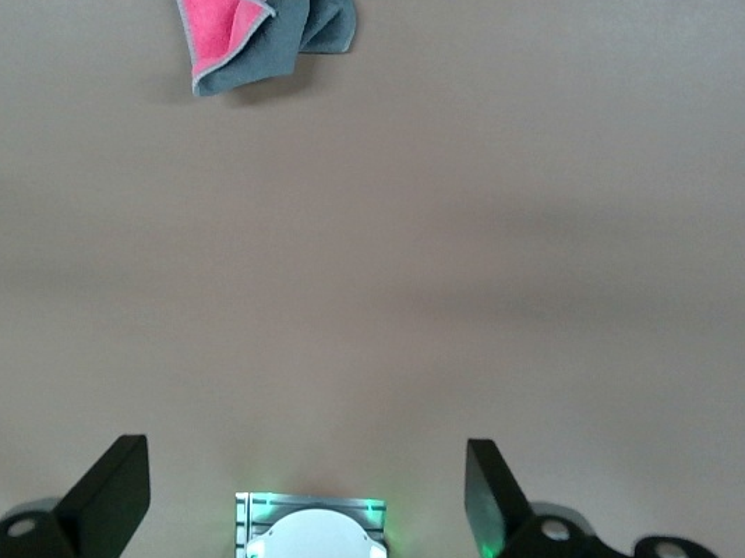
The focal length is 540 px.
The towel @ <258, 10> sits 385 mm from the gripper's fingertips.
